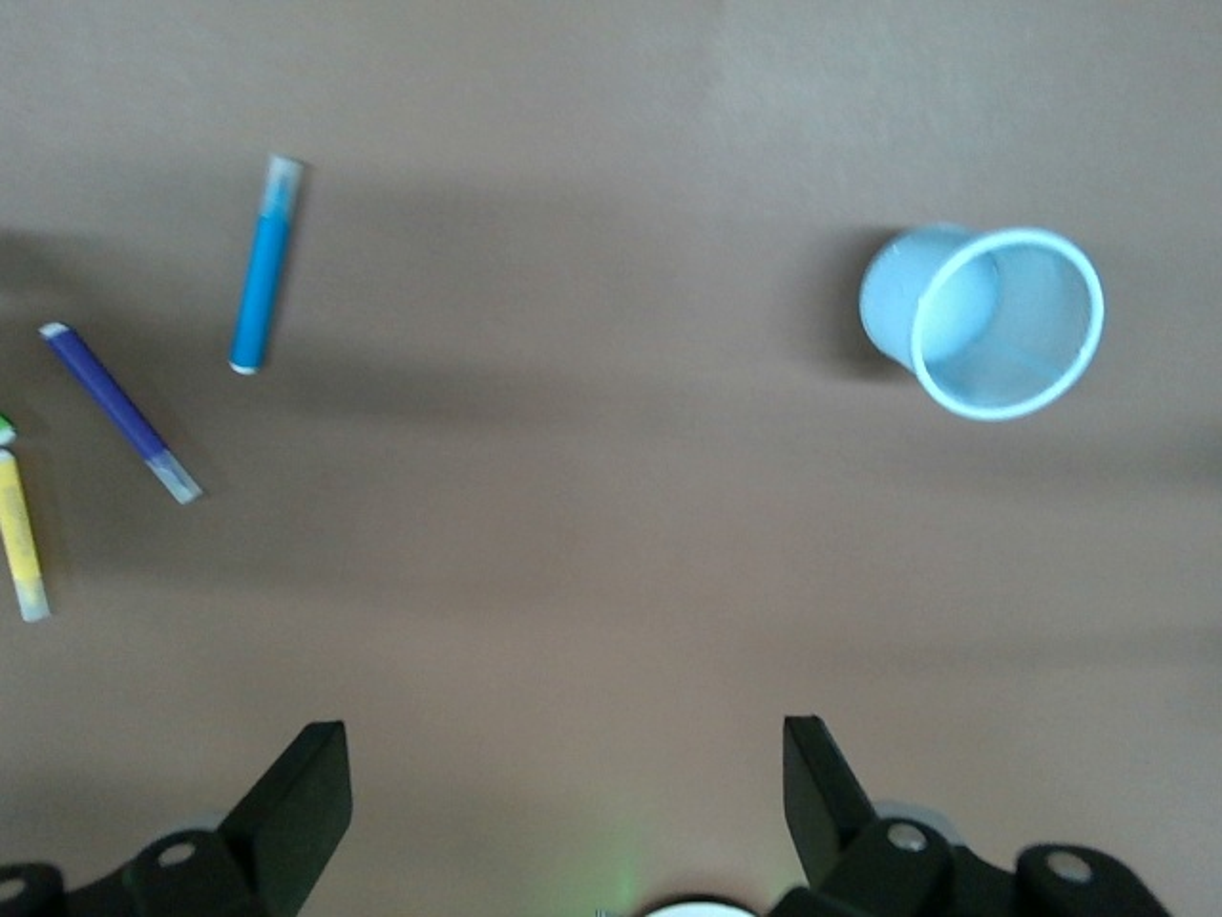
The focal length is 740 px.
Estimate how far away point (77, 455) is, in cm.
49.3
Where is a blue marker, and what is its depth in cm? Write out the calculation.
Location: (273, 224)
Edges: (243, 373), (287, 158)
Apparent size = √((287 − 243)² + (373 − 158)²) = 219 px
Real size ≈ 13.1 cm
Depth = focal length × real size / apparent size = 740 × 13.1 / 219 = 44.3 cm
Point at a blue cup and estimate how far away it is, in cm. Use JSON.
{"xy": [990, 316], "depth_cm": 43.6}
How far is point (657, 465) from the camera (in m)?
0.485
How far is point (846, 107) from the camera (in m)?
0.399
